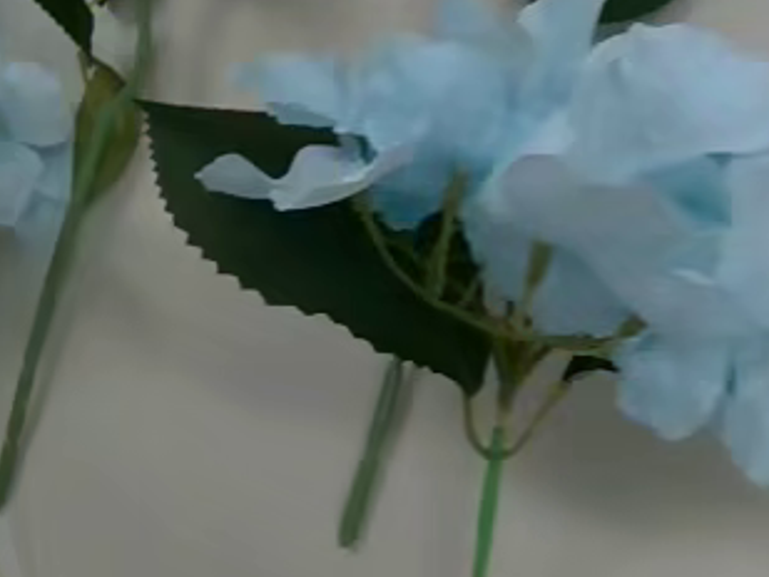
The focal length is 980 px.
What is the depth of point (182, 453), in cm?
35.7
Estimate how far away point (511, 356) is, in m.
0.245
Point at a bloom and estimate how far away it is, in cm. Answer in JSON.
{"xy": [752, 297], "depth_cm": 18.3}
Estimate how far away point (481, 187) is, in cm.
19.4
